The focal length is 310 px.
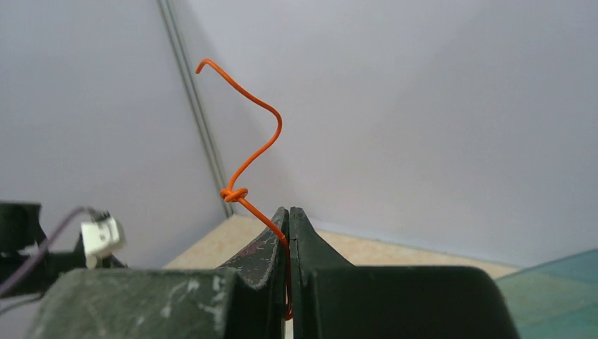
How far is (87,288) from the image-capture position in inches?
1.26

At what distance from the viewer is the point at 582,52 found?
0.464 metres

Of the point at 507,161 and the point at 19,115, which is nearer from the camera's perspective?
the point at 507,161

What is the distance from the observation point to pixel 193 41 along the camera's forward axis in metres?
0.884

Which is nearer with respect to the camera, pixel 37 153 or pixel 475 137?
pixel 475 137

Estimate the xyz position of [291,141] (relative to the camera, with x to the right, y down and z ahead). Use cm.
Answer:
(-2.1, -8.3, 84.7)

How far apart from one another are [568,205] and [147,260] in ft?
3.288

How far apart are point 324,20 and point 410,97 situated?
0.250 m

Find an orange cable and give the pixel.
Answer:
(234,192)

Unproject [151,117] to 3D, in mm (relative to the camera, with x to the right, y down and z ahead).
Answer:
(-420, -153, 861)

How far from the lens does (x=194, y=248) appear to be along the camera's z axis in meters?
0.913

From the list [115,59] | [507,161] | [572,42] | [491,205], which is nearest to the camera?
[572,42]

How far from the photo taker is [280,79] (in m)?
0.781

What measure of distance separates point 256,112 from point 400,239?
51.7 cm

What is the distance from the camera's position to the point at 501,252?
0.651m

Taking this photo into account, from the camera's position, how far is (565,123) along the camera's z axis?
50.9 cm

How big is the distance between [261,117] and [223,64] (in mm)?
183

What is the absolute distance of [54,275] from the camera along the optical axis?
1.380 ft
